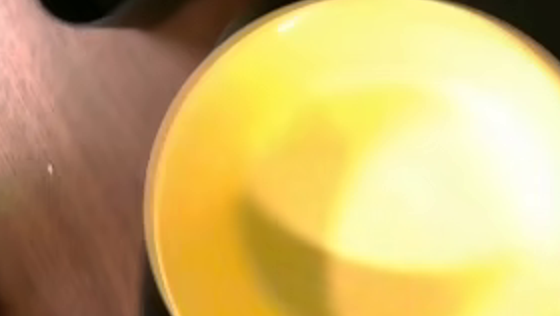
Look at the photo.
camera to the spot at pixel [383, 69] distance pls 20.7 cm.
For the log: distance between the spot at pixel [383, 69] and the spot at pixel [319, 5]? 3.2 cm.
How far is the yellow bowl at [391, 217] from where the picture was taken? 22.4 cm.
